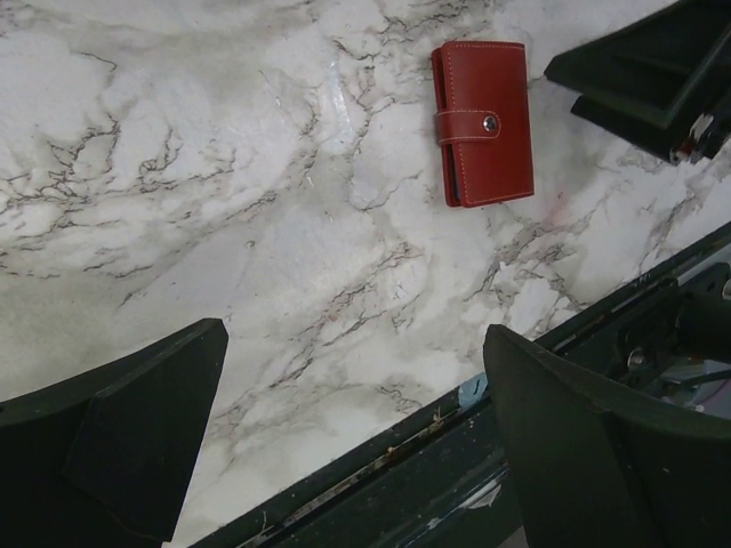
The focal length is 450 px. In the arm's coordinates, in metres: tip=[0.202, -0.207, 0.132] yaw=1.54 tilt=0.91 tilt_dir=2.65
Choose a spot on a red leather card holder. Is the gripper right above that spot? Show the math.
Red leather card holder: pixel (483, 125)
Where the gripper would land: (252, 297)
Offset right in the image ≈ 0.146 m
Offset up in the image ≈ 0.107 m
Image right, in the arm's axes = (cos(yaw), sin(yaw)) = (cos(1.54), sin(1.54)) = (0.031, 1.000)
Image up, in the arm's axes = (-sin(yaw), cos(yaw)) = (-1.000, 0.031)
Move = offset right × image right + offset up × image up = 0.146 × (0.031, 1.000) + 0.107 × (-1.000, 0.031) = (-0.102, 0.149) m
New position = tip + move = (0.202, -0.207) + (-0.102, 0.149) = (0.100, -0.058) m
Length of the move = √((-0.102)² + 0.149²) = 0.181 m
Lined up (within 0.02 m)? 0.181 ≥ 0.02, so no
